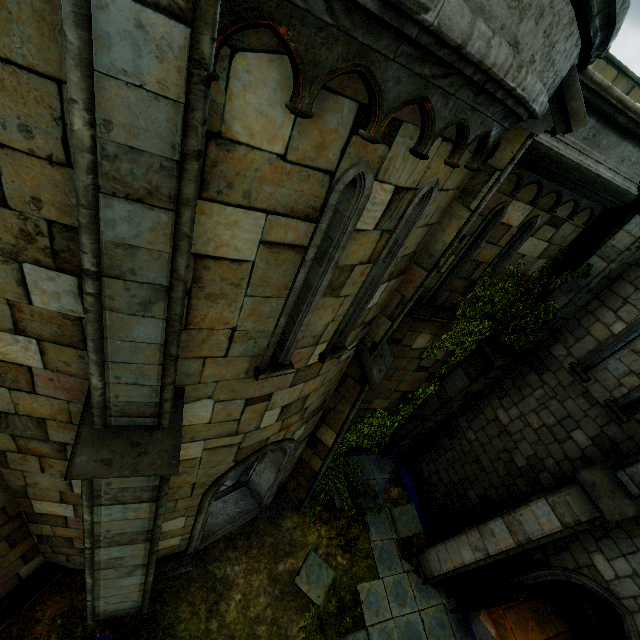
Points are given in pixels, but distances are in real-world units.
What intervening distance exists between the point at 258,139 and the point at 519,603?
42.9ft

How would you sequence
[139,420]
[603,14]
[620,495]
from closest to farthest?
[603,14] < [139,420] < [620,495]

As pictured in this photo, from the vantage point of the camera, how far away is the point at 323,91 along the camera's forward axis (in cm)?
202

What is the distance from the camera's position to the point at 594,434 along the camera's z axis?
21.8ft

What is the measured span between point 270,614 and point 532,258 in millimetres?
9946

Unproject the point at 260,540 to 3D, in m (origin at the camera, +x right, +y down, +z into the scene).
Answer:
(-1.53, 5.65, 8.20)

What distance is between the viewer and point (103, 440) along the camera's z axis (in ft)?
10.9

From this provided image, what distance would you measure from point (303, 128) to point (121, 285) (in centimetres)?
165

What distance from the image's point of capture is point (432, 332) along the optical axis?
8172mm

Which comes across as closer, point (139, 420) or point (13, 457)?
point (139, 420)

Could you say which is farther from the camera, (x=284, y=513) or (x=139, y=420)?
(x=284, y=513)

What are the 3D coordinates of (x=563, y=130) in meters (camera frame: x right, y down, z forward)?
(2.51, -1.95, 3.30)

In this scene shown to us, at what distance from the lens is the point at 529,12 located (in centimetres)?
200

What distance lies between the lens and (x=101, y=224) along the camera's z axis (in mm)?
1925

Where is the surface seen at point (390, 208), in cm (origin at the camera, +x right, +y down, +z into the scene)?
(67, -105, 303)

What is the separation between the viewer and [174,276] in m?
2.23

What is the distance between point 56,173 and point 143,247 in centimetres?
66

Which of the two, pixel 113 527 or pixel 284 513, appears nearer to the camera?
pixel 113 527

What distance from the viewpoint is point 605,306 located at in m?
6.77

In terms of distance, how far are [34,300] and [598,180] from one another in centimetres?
819

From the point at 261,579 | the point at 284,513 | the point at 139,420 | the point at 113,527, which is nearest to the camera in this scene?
the point at 139,420

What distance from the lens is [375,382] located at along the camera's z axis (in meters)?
5.74

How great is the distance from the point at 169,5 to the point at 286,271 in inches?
73.4
